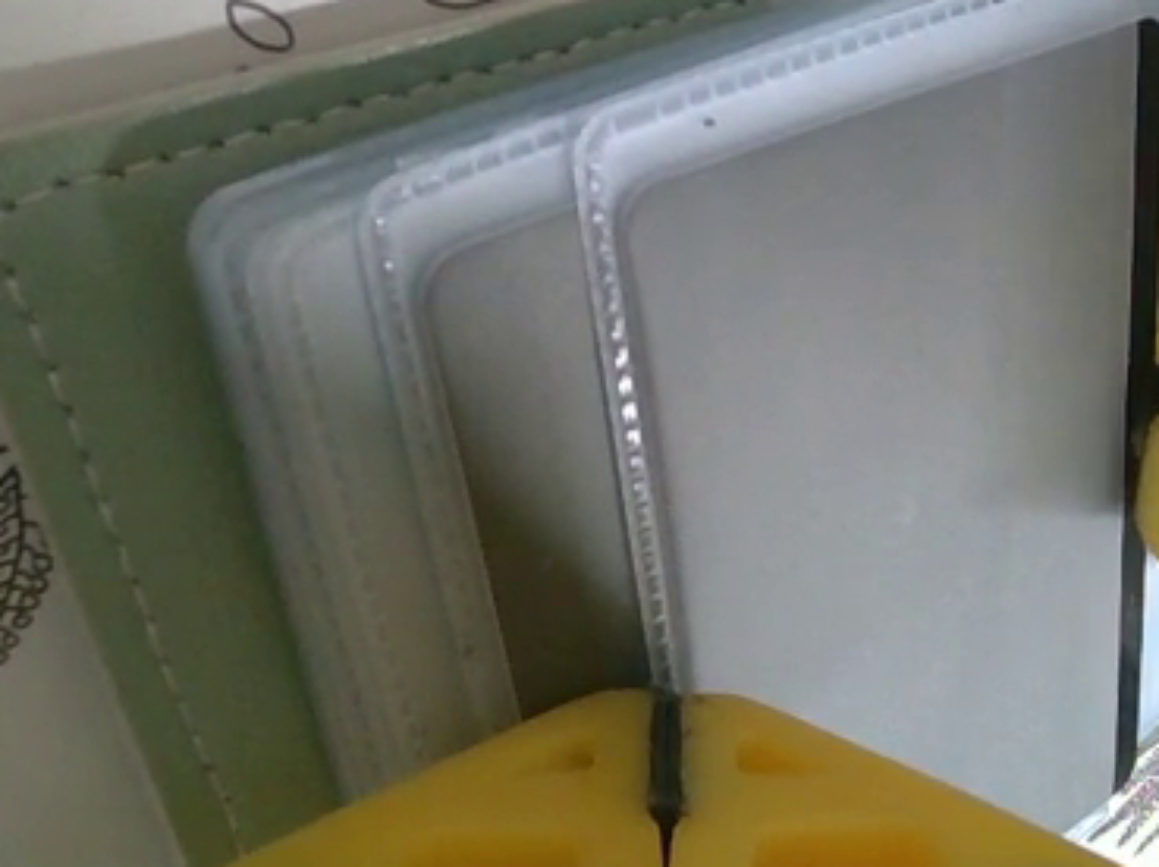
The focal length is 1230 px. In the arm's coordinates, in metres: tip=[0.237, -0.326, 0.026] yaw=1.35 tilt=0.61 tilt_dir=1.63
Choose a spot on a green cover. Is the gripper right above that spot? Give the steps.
Green cover: pixel (67, 218)
Spot straight below the gripper: (579, 678)
Gap right in the image ≈ -0.035 m
Gap up in the image ≈ 0.045 m
Image right, in the arm's axes = (cos(yaw), sin(yaw)) = (cos(1.35), sin(1.35)) = (0.219, 0.976)
Image up, in the arm's axes = (-sin(yaw), cos(yaw)) = (-0.976, 0.219)
Move = gap right × image right + gap up × image up = -0.035 × (0.219, 0.976) + 0.045 × (-0.976, 0.219) = (-0.052, -0.024) m
Goal = tip + move = (0.237, -0.326) + (-0.052, -0.024) = (0.185, -0.350) m
Length of the move = √((-0.052)² + (-0.024)²) = 0.057 m
Lined up (within 0.02 m)? 0.057 ≥ 0.02, so no
